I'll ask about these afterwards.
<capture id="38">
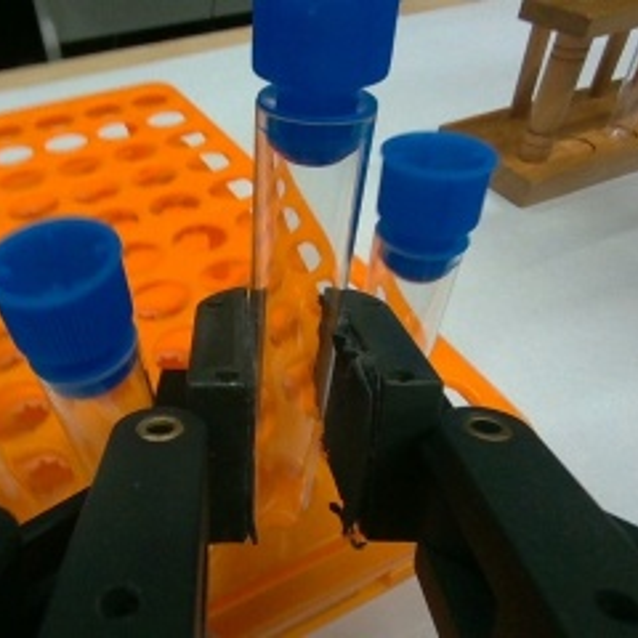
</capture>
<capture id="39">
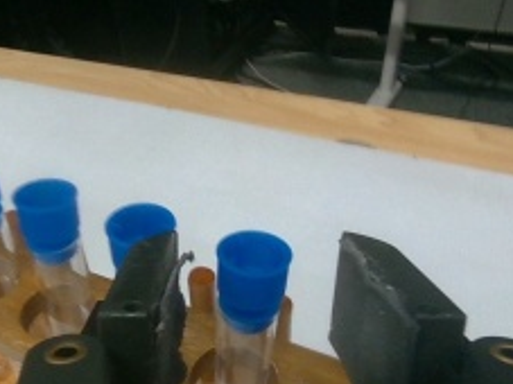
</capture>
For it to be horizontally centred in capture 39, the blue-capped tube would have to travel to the right.
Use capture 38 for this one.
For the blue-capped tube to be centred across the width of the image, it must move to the left.
